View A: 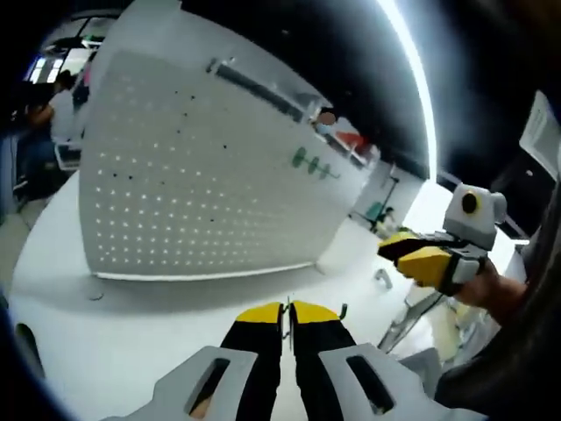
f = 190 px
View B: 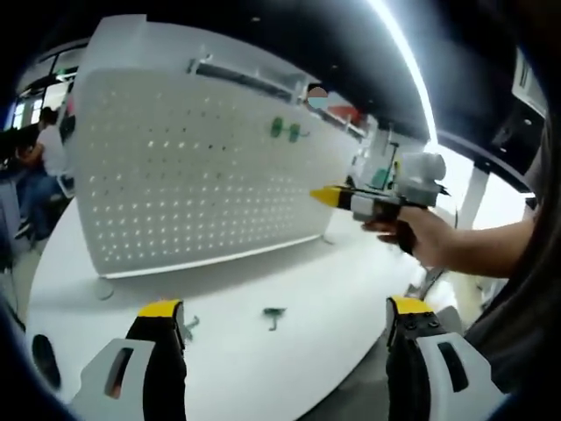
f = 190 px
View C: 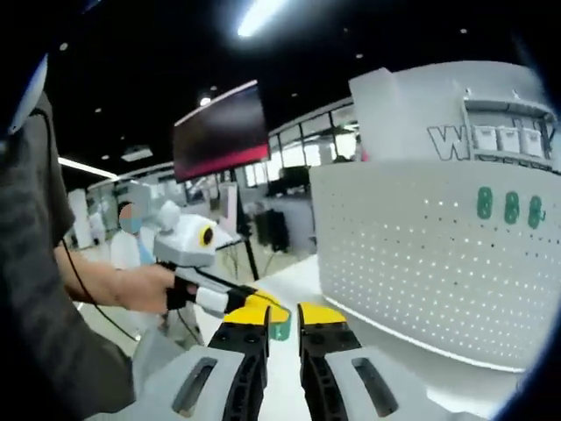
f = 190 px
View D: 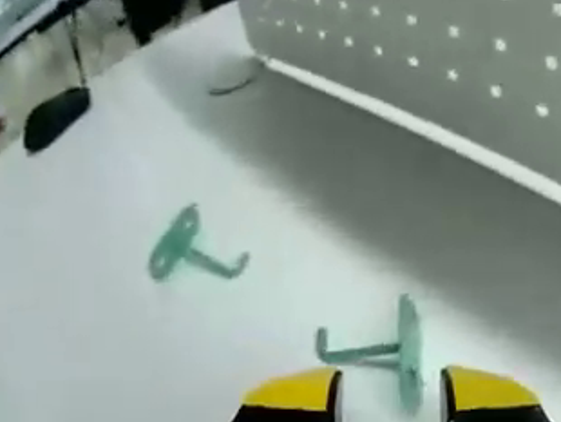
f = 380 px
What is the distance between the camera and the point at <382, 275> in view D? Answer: 6.6 inches.
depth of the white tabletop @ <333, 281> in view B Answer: 18.1 inches.
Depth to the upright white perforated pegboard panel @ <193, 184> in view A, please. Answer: 10.3 inches.
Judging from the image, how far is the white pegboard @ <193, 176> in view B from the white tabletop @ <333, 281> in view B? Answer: 16.2 inches.
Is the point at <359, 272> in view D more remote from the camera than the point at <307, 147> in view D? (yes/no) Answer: No.
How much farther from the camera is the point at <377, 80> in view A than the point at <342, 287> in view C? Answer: 65.4 inches.
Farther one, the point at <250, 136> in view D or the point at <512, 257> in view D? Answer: The point at <250, 136> in view D.
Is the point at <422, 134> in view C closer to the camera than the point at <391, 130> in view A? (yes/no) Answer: Yes.
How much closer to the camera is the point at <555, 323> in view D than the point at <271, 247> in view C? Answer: 105.5 inches.
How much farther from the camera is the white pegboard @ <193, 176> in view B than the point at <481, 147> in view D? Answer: 4.0 inches.
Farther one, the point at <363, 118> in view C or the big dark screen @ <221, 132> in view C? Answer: The point at <363, 118> in view C.
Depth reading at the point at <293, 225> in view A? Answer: 18.6 inches.
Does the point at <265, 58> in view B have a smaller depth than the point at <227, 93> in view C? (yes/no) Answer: No.
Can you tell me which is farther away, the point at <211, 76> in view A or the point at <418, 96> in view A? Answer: The point at <418, 96> in view A.
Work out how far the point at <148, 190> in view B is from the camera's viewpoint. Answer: 9.6 inches.
